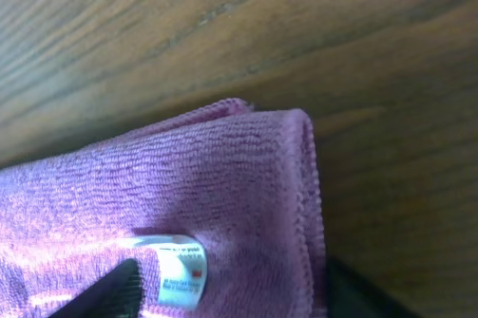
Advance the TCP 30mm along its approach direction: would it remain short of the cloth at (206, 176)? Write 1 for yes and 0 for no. 0
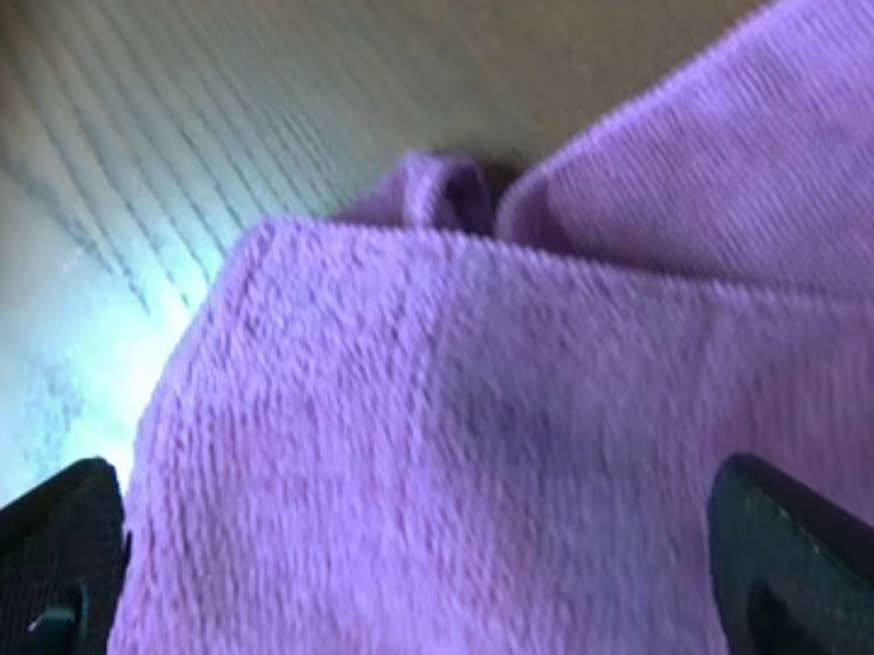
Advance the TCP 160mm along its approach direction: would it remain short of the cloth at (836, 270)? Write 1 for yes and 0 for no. 0
